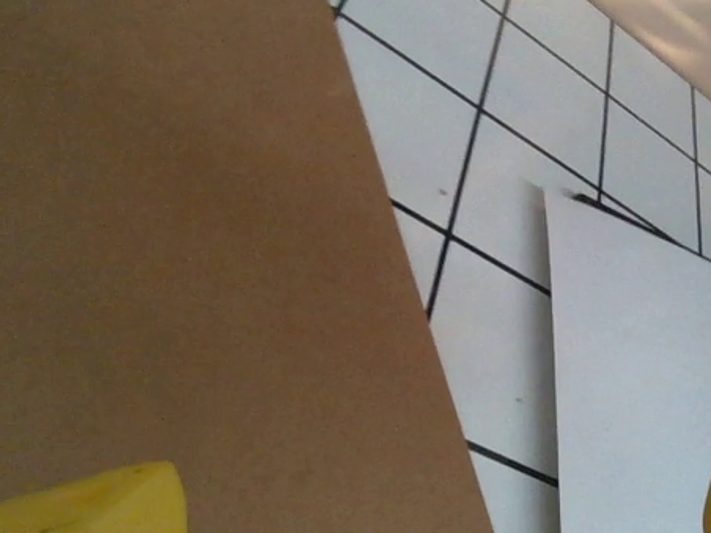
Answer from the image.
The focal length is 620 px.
The horizontal offset in the image from the tool tip to the brown backing board at pixel [175, 280] is 10.0 cm left.
The forward distance from the fingertips along the gripper's axis to the white sheet at pixel [696, 367] is 25.4 cm.
The approach depth from the fingertips to the brown backing board at pixel [175, 280] is about 13.7 cm.
Taken left-right from the claw, the white sheet at pixel [696, 367] is located 16.1 cm right.
